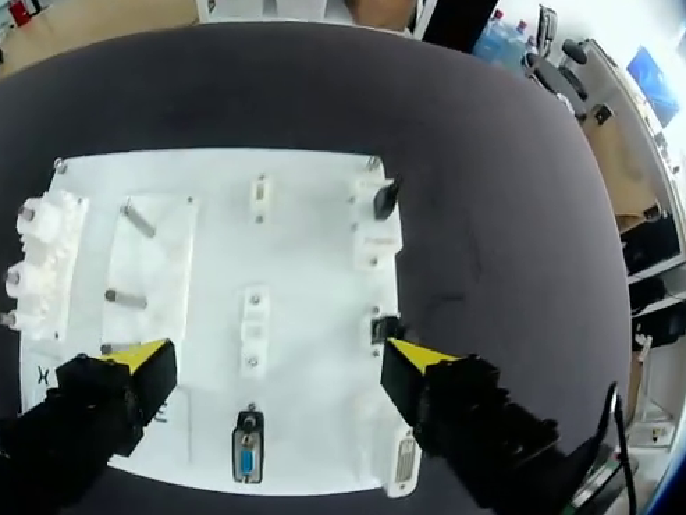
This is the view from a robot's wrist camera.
The estimated distance from the white board at (308,230) to the surface at (344,283) is 4.3 centimetres.
From the viewpoint of this photo, the surface at (298,351) is 17.7 centimetres away.
Seen from the camera, the surface at (398,301) lies at a depth of 20.7 centimetres.
The white board at (308,230) is at a depth of 19.9 centimetres.
A string stretched from the surface at (344,302) to the surface at (398,301) would measure 4.2 centimetres.
In this image, the depth of the surface at (238,213) is roughly 19.2 centimetres.
The surface at (313,99) lies at roughly 24.3 centimetres from the camera.
The surface at (246,199) has a depth from the camera of 19.6 centimetres.
